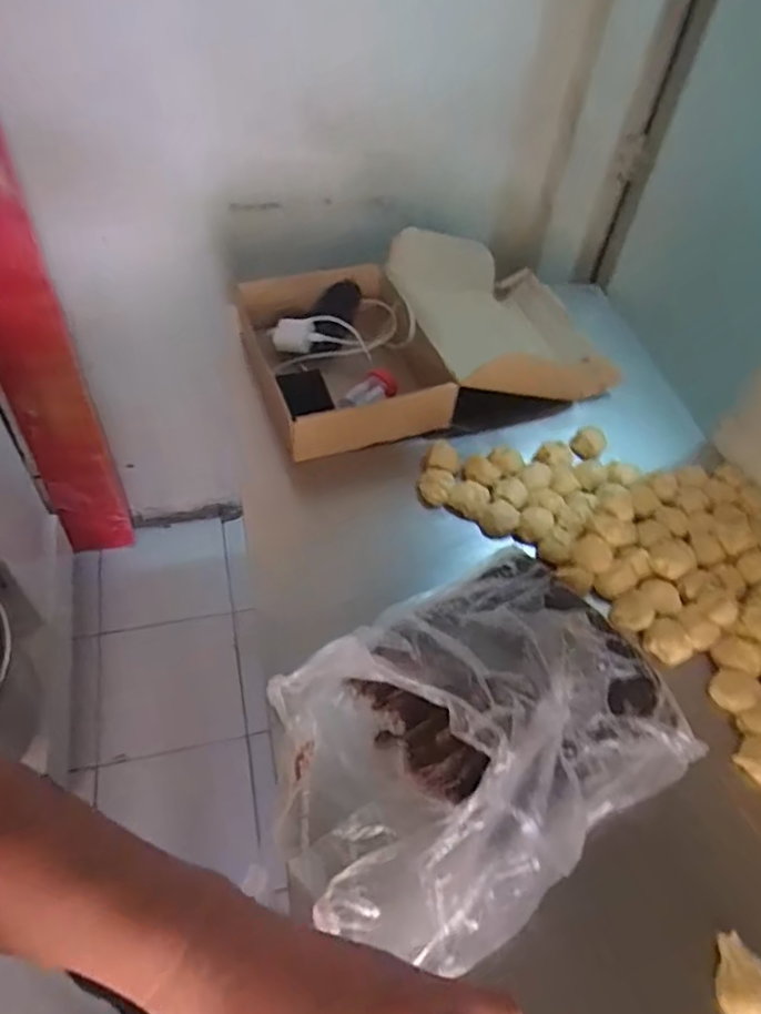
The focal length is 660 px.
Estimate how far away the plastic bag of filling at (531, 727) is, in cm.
53.1
